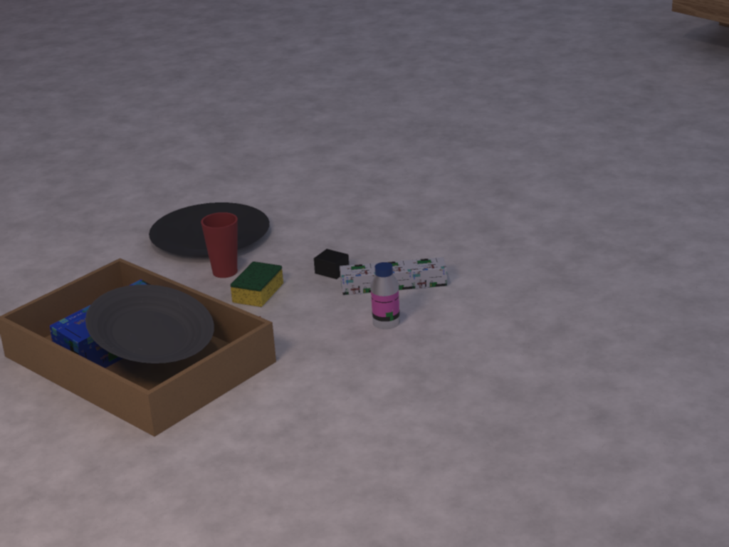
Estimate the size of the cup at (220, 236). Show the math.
Physical size: about 11.7 cm
Edge pixels: (218, 213), (224, 277)
Size in pixels = sqrt((224 - 218)^2 + (277 - 213)^2) = 64 px
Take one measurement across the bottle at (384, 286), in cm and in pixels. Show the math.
Physical size: about 11.4 cm
Edge pixels: (383, 262), (386, 328)
Size in pixels = sqrt((386 - 383)^2 + (328 - 262)^2) = 66 px
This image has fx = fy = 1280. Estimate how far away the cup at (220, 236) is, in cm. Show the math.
Depth = focal length * physical size / size in pixels = 1280 * 11.7 / 64 = 234.0 cm
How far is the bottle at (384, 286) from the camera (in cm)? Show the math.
Depth = focal length * physical size / size in pixels = 1280 * 11.4 / 66 = 221.1 cm
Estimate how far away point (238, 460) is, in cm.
185.2
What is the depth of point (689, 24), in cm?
351.7
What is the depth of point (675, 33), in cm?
345.8
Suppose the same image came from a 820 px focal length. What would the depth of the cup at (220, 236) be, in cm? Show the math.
Depth = focal length * physical size / size in pixels = 820 * 11.7 / 64 = 149.9 cm
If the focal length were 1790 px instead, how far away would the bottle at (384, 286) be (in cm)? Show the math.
Depth = focal length * physical size / size in pixels = 1790 * 11.4 / 66 = 309.2 cm
